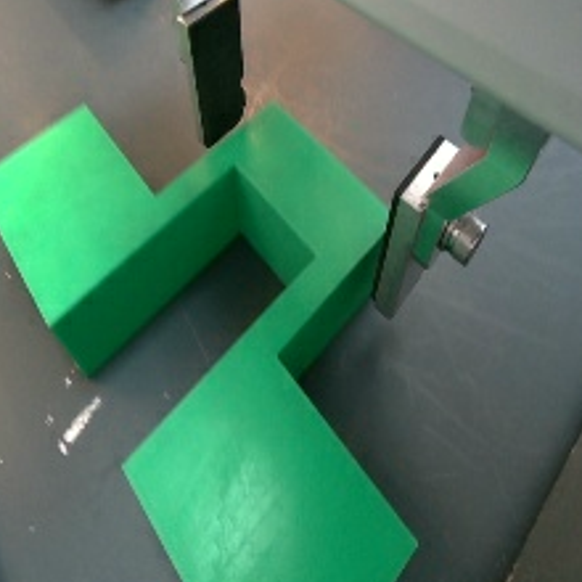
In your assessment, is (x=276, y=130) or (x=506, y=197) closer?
(x=276, y=130)

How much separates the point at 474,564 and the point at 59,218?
0.506 ft

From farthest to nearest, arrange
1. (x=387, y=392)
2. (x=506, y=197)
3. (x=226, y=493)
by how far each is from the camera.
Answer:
(x=506, y=197) > (x=387, y=392) > (x=226, y=493)

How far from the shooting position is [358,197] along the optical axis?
0.140m

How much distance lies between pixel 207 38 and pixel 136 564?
0.419 ft

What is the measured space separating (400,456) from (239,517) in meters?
0.061

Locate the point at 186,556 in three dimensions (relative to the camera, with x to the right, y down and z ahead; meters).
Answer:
(-0.024, 0.046, 0.094)

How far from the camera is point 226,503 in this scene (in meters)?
0.100

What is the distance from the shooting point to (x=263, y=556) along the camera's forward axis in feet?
0.311

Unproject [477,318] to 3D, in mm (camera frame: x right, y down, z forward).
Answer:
(70, 8, 157)

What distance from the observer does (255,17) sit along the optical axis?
0.762 feet

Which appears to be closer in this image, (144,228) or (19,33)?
(144,228)

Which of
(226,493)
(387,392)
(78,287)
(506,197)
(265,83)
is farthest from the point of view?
(265,83)

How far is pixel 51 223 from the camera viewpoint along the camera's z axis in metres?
0.134

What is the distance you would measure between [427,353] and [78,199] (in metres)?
0.129

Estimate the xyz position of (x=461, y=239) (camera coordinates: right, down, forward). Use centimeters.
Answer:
(4.3, -1.0, 10.7)

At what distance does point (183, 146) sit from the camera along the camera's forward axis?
191 millimetres

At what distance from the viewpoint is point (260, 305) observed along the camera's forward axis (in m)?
0.158

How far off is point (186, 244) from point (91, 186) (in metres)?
0.036

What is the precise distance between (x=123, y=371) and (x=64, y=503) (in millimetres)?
36

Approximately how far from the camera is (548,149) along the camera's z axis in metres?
0.193

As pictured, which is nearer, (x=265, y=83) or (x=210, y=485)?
(x=210, y=485)

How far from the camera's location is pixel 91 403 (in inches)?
5.54
